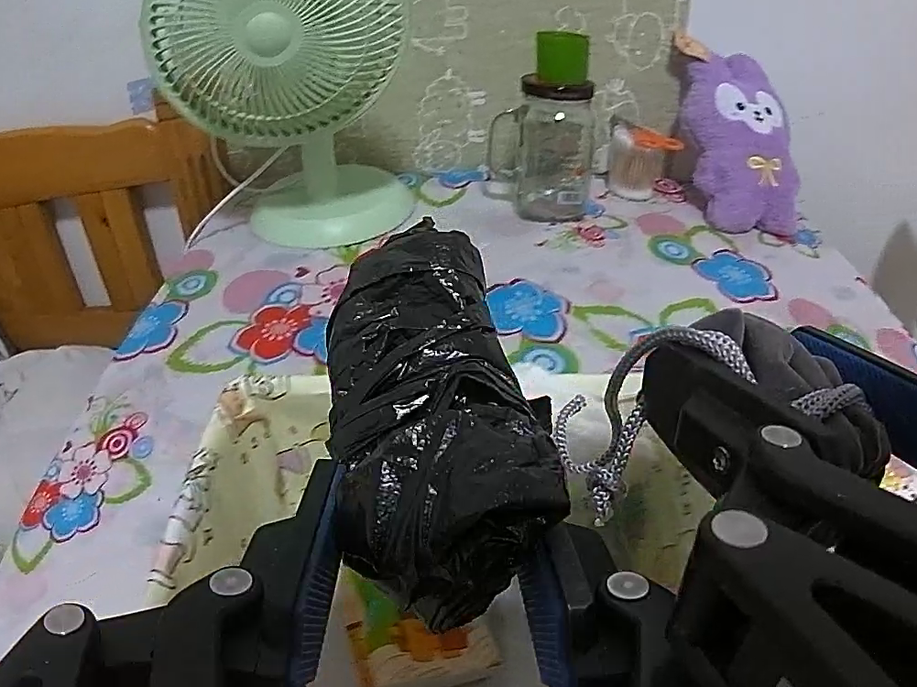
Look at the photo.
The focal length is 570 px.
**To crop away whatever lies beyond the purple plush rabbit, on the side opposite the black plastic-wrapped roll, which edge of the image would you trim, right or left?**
right

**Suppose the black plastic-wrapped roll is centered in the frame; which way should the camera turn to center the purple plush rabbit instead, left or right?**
right

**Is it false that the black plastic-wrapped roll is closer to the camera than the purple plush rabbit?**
no

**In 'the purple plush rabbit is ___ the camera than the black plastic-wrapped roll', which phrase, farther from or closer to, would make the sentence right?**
farther from

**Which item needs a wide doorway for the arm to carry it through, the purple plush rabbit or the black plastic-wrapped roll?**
the purple plush rabbit

